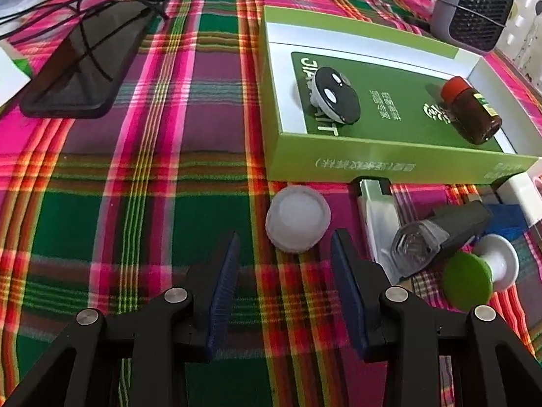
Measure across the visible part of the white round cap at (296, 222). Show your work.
Real size ≈ 3.0 cm
Opposite edges: (286, 251), (309, 188)
Apparent size = √((309 − 286)² + (251 − 188)²) = 67 px
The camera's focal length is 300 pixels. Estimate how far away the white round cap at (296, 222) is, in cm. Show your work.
Depth = focal length × real size ÷ apparent size = 300 × 3.0 ÷ 67 = 13.4 cm
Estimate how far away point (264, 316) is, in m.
0.113
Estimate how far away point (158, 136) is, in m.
0.162
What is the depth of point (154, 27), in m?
0.238
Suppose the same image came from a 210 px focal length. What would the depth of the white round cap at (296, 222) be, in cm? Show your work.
Depth = focal length × real size ÷ apparent size = 210 × 3.0 ÷ 67 = 9.4 cm
